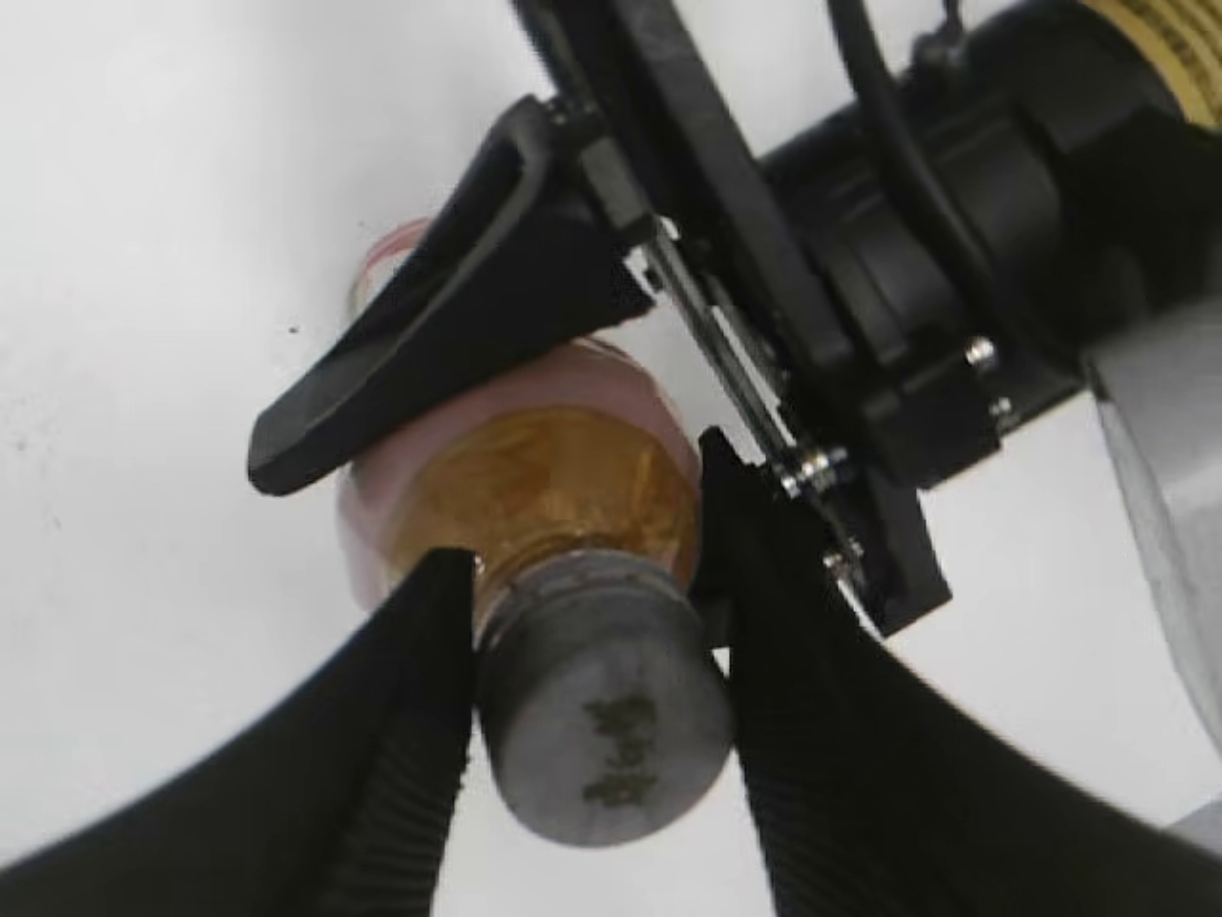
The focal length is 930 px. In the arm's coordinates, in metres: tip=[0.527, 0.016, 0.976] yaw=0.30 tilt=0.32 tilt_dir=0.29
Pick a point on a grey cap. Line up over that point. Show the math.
Grey cap: pixel (606, 736)
Going straight down, the gripper lands at: (606, 620)
Gap right in the picture ≈ -0.006 m
Gap up in the picture ≈ 0.000 m
Picture right, in the arm's axes = (cos(yaw), sin(yaw)) = (cos(0.30), sin(0.30)) = (0.955, 0.296)
Picture up, in the arm's axes = (-sin(yaw), cos(yaw)) = (-0.296, 0.955)
Move = gap right × picture right + gap up × picture up = -0.006 × (0.955, 0.296) + 0.000 × (-0.296, 0.955) = (-0.006, -0.002) m
Target = tip + move = (0.527, 0.016) + (-0.006, -0.002) = (0.521, 0.014) m
Length of the move = √((-0.006)² + (-0.002)²) = 0.006 m
Already lined up (within 0.02 m)? 0.006 < 0.02, so yes
